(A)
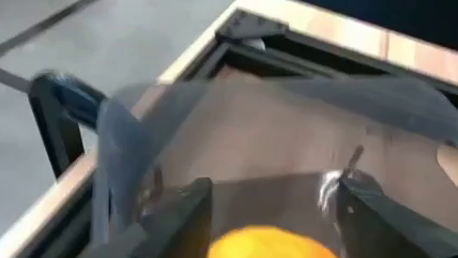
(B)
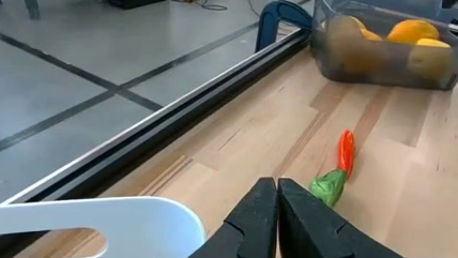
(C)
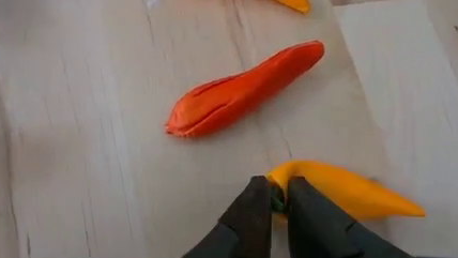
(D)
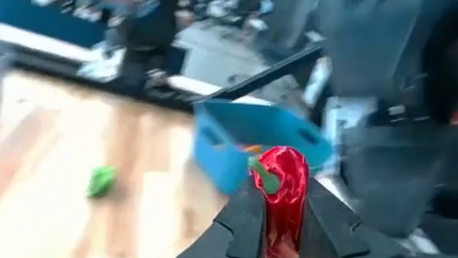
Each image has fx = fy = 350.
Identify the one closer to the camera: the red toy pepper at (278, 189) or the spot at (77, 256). the red toy pepper at (278, 189)
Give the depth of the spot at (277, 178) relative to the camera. 9 centimetres
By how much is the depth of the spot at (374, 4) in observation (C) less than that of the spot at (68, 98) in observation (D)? 41 centimetres
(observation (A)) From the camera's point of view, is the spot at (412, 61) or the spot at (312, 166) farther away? the spot at (412, 61)
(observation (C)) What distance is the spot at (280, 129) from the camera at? 12 centimetres
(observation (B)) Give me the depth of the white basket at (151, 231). 14 centimetres
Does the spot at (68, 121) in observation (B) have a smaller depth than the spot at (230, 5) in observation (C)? no
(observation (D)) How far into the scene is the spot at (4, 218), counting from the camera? 32 centimetres
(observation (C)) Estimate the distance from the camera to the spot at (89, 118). 11 centimetres
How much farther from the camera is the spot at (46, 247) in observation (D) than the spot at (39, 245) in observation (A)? 12 centimetres
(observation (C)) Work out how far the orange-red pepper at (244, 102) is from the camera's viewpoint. 11 centimetres
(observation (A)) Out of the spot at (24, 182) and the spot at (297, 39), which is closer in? the spot at (297, 39)
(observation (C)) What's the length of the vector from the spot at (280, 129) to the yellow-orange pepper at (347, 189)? 3 centimetres
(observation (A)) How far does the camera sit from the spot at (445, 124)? 21 centimetres
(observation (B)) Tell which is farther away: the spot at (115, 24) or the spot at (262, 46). the spot at (115, 24)
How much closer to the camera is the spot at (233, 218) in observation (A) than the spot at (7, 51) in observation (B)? 223 centimetres
